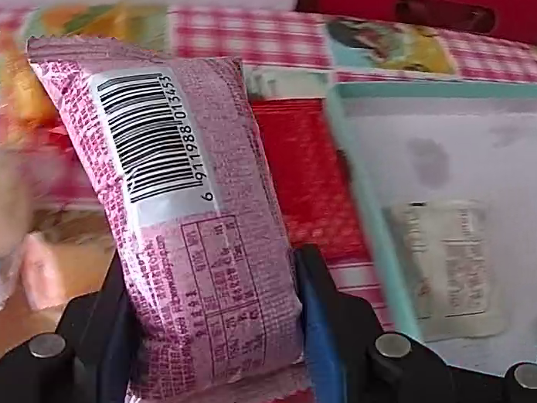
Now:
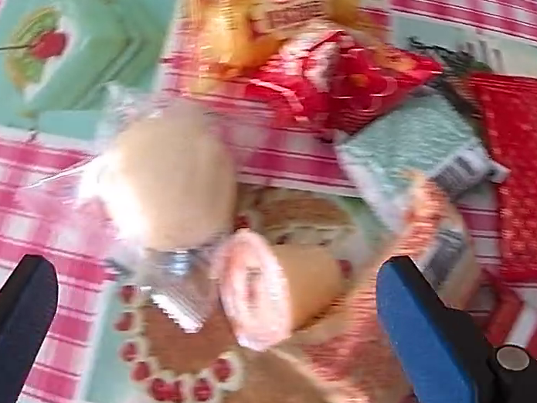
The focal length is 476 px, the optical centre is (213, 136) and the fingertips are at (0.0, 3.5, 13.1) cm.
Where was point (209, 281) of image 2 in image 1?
[9, 277]
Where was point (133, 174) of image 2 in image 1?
out of view
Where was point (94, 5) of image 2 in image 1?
out of view
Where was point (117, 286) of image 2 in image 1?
out of view
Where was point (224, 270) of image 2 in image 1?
[20, 268]
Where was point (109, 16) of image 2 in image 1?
out of view
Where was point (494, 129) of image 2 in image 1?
[262, 144]
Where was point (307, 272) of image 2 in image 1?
[79, 261]
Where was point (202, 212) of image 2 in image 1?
[2, 225]
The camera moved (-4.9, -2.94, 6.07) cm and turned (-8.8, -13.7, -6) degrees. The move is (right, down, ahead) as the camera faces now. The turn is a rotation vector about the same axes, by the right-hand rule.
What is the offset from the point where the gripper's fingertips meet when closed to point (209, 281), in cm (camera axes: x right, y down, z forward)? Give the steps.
Match in image 1: (9, 277)
Lens distortion: too large to triangulate
Estimated depth: about 17.1 cm
Right of the camera: about -0.1 cm
Down from the camera: about 5.4 cm
From the fingertips = (right, down, depth) - fingertips = (-0.1, 5.4, 17.1) - (0.0, 3.5, 13.1) = (-0.1, 1.9, 4.0) cm
Is that point where the fingertips would close? no
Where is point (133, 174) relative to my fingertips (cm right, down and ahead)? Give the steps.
Match in image 1: out of view, so can't triangulate
Estimated depth: about 17.7 cm
Right of the camera = (x - centre x) * depth / focal length = (133 - 213) * 17.7 / 476 = -3.0 cm
Down from the camera = (y - centre y) * depth / focal length = (174 - 136) * 17.7 / 476 = 1.4 cm
From the fingertips = (right, down, depth) - fingertips = (-3.0, 1.4, 17.7) - (0.0, 3.5, 13.1) = (-3.0, -2.1, 4.6) cm
Is that point where the fingertips would close? no
